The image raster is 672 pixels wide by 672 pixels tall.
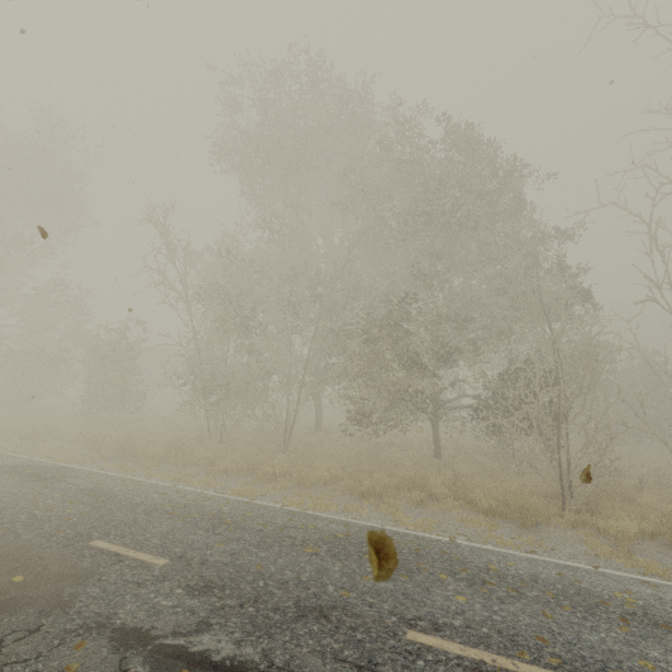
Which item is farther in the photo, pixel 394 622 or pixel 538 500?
pixel 538 500

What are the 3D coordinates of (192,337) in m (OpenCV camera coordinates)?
(-6.16, 0.03, 17.07)

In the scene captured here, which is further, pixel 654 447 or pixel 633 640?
pixel 654 447

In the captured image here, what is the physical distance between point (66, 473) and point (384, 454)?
1077 centimetres

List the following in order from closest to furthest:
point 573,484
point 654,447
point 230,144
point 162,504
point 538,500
point 162,504 < point 538,500 < point 573,484 < point 230,144 < point 654,447

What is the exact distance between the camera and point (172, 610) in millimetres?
4712

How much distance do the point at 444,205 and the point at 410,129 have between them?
3.31m

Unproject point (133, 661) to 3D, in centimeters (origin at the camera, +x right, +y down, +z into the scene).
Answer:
(-197, 315, 388)

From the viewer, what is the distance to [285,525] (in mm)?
7828

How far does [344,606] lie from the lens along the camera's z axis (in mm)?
5080

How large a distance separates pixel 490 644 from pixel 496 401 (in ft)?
33.5

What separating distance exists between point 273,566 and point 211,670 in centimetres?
220

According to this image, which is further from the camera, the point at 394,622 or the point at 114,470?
the point at 114,470

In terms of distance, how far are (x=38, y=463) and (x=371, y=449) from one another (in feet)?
36.8

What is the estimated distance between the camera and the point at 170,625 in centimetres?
443

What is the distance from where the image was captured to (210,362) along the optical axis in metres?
17.9

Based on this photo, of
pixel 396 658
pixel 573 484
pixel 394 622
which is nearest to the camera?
pixel 396 658

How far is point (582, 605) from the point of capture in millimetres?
5663

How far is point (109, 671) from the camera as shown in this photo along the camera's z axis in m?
3.73

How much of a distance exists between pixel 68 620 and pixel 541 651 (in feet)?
17.0

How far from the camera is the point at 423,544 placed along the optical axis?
7.48m

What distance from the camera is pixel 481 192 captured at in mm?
13662
